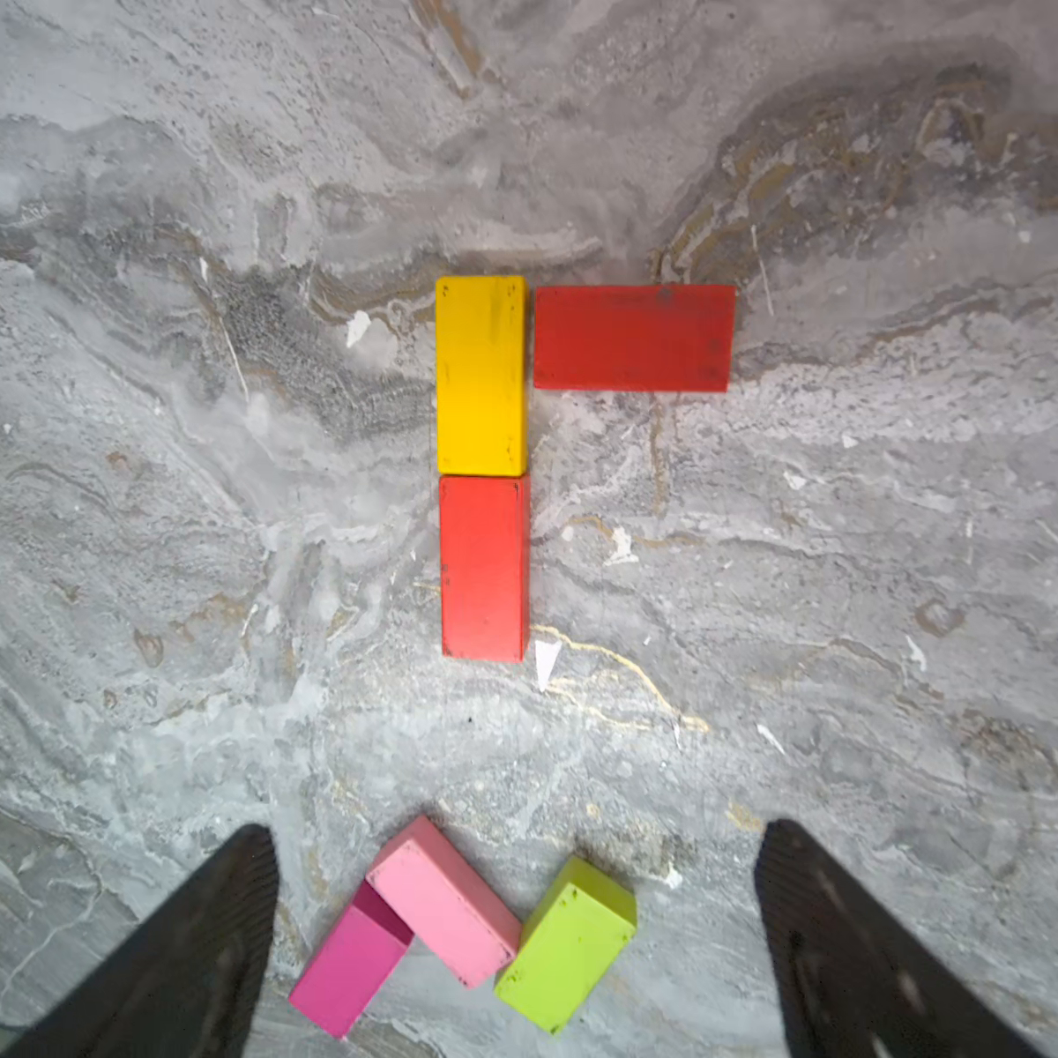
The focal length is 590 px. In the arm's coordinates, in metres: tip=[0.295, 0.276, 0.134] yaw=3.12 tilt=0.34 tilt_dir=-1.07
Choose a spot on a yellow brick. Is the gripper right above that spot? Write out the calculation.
Yellow brick: pixel (480, 376)
Where the gripper would land: (586, 611)
Offset right in the image ≈ -0.036 m
Offset up in the image ≈ 0.077 m
Image right, in the arm's axes = (cos(yaw), sin(yaw)) = (cos(3.12), sin(3.12)) = (-1.000, 0.022)
Image up, in the arm's axes = (-sin(yaw), cos(yaw)) = (-0.022, -1.000)
Move = offset right × image right + offset up × image up = -0.036 × (-1.000, 0.022) + 0.077 × (-0.022, -1.000) = (0.034, -0.078) m
Target = tip + move = (0.295, 0.276) + (0.034, -0.078) = (0.329, 0.198) m
Length of the move = √(0.034² + (-0.078)²) = 0.085 m
Lined up (within 0.02 m)? 0.085 ≥ 0.02, so no
